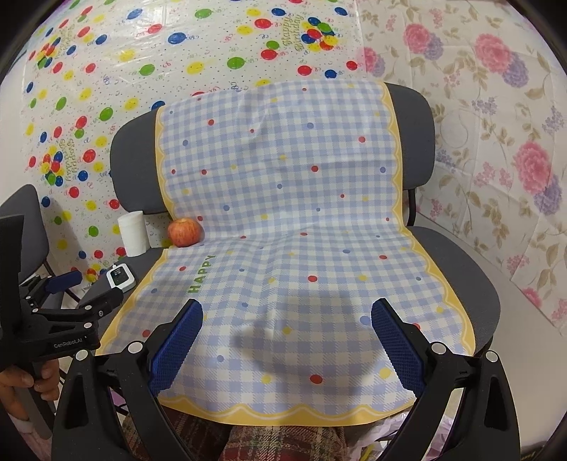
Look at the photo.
Prompt: Let me know how far beyond the surface at <306, 410> the surface at <357, 337> sits along the viewing direction. (in mm) No need to be exact.
Response: about 47 millimetres

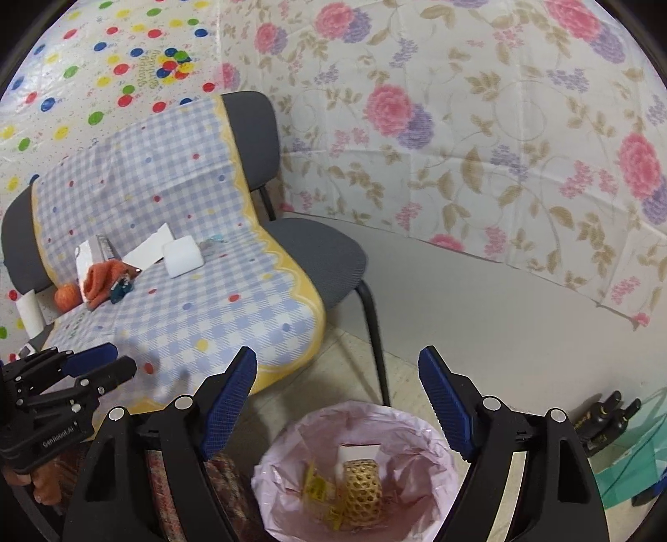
Prompt: Let me know how far beyond the surface at <374, 332> the surface at <397, 259> sits along the viewing direction. (in mm) No need to be exact.
Response: about 196 millimetres

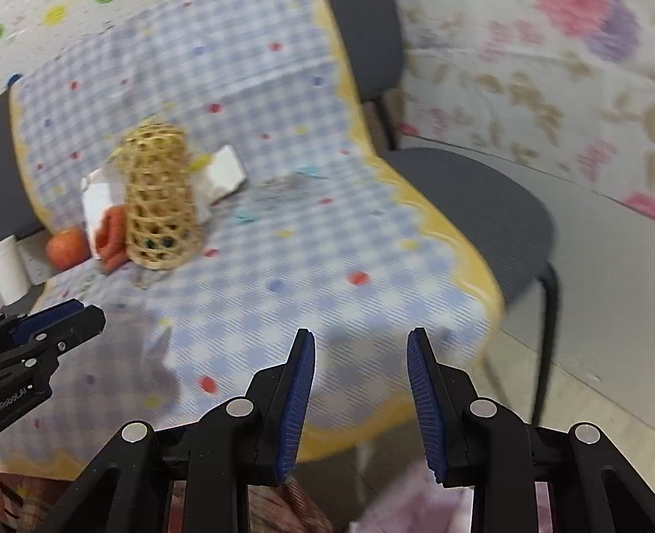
Prompt: Let me know how far beyond the surface at <548, 243> the surface at <131, 243> sits along the viewing direction. (in mm) No need to be exact.
Response: about 72 millimetres

